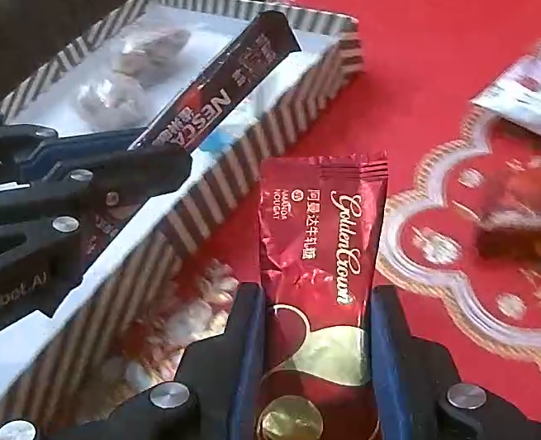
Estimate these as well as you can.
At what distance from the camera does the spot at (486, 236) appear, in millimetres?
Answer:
Roughly 213mm
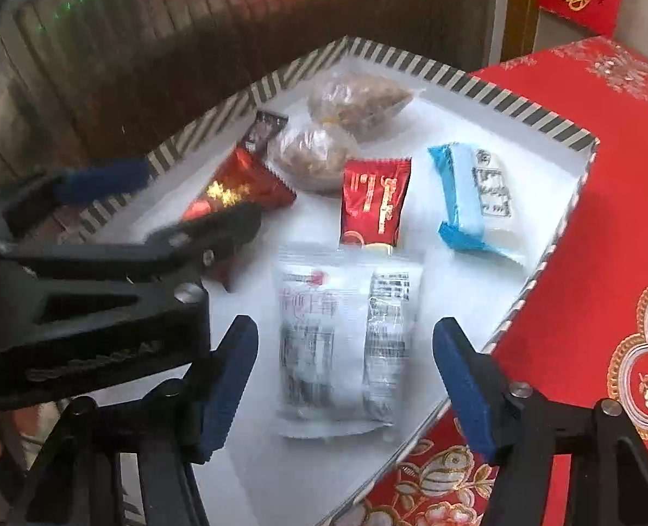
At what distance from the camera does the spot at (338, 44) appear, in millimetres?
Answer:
Roughly 241mm
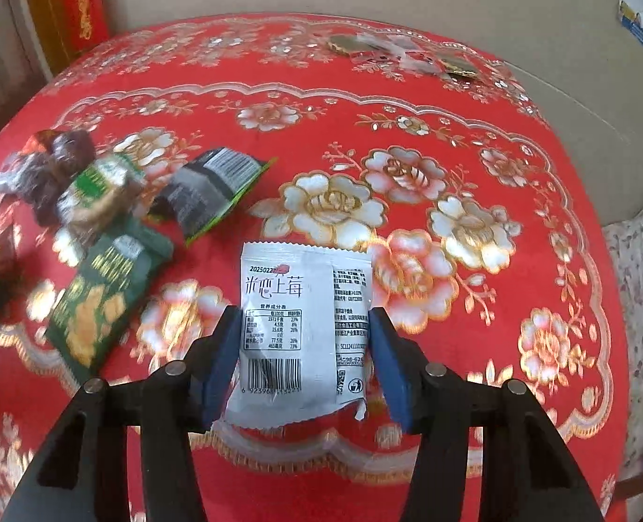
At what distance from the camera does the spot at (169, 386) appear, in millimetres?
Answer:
Roughly 65mm
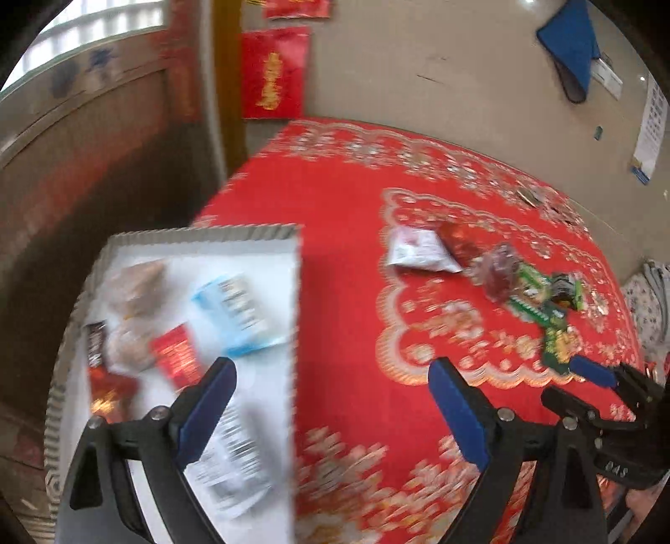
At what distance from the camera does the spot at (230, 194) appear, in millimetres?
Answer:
Roughly 311mm
